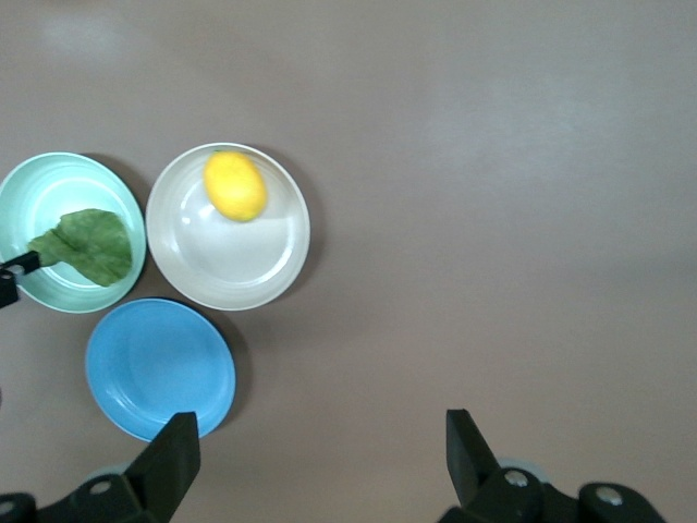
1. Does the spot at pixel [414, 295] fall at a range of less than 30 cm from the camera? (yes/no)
no
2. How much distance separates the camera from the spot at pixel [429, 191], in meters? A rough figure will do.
Estimated at 0.49 m.
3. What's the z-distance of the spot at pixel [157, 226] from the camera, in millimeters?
500 mm.
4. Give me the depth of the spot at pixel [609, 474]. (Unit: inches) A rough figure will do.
Roughly 21 in.
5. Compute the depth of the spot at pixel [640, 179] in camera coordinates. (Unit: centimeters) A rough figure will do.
It's roughly 46 cm from the lens.
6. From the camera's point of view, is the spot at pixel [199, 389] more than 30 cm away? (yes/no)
yes
